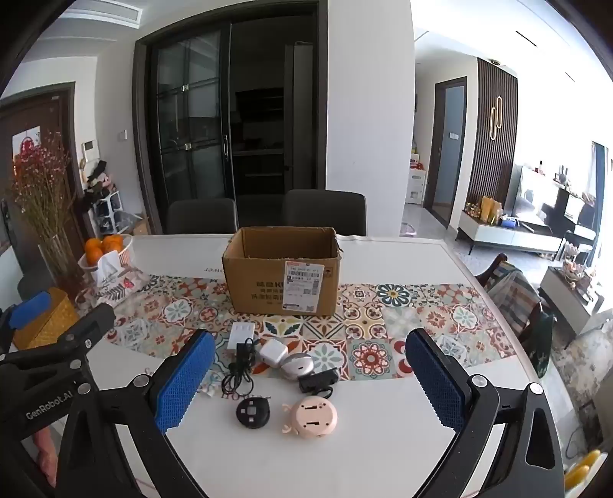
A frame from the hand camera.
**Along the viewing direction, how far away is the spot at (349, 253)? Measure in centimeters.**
Approximately 78.3 cm

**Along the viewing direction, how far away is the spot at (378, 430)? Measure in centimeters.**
Approximately 30.5 cm

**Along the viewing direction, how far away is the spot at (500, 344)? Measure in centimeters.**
Approximately 41.7 cm

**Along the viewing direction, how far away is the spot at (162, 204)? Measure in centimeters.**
Approximately 182.5 cm

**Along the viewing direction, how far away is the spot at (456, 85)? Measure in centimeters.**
Approximately 212.7 cm

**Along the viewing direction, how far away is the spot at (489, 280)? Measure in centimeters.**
Approximately 66.4 cm

